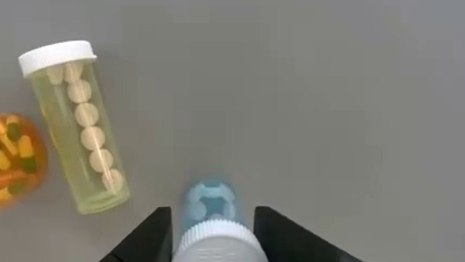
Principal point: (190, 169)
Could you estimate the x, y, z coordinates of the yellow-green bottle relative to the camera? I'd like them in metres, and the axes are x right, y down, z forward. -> (-0.045, -0.036, 0.123)
